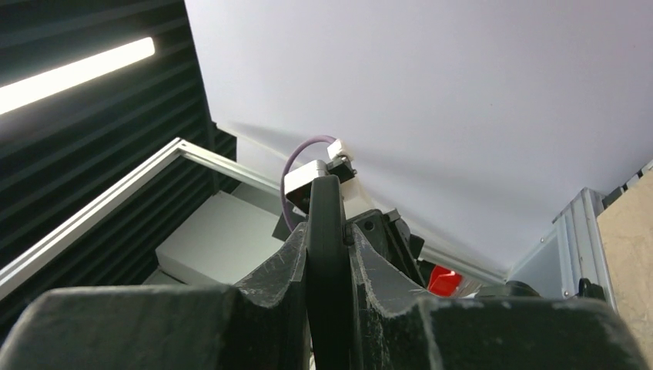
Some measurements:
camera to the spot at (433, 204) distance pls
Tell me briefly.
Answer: That's 805 millimetres.
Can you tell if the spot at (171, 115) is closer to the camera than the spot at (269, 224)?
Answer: Yes
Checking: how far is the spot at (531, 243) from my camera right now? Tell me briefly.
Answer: That's 729 millimetres.
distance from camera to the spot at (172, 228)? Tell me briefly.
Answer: It's 3194 millimetres away.
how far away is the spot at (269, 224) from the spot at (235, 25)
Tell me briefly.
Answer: Best guess: 2680 millimetres.
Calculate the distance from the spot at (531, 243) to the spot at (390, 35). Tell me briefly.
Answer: That's roughly 535 millimetres.
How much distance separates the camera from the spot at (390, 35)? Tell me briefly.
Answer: 581 millimetres from the camera.
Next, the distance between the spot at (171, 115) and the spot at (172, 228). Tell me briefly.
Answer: About 1186 millimetres, straight-line.
